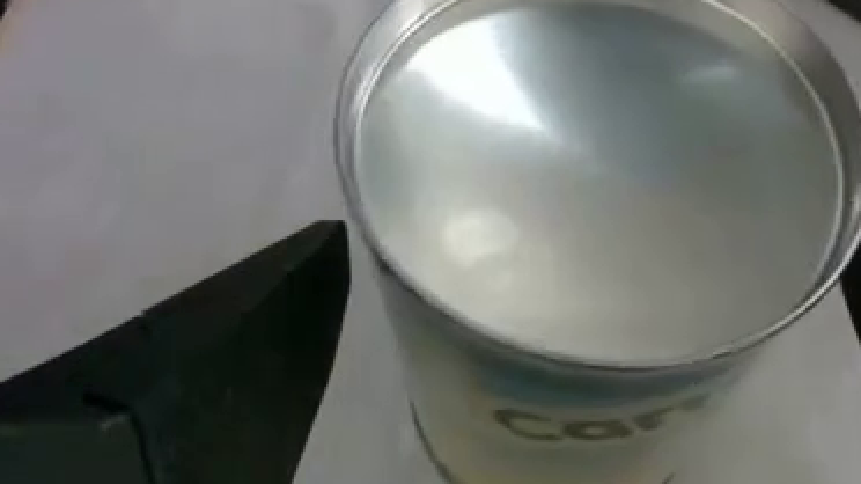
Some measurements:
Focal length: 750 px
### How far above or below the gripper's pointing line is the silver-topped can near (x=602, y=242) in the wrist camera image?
0.3 in up

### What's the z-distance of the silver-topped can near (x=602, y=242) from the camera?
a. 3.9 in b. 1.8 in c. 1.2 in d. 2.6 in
a. 3.9 in

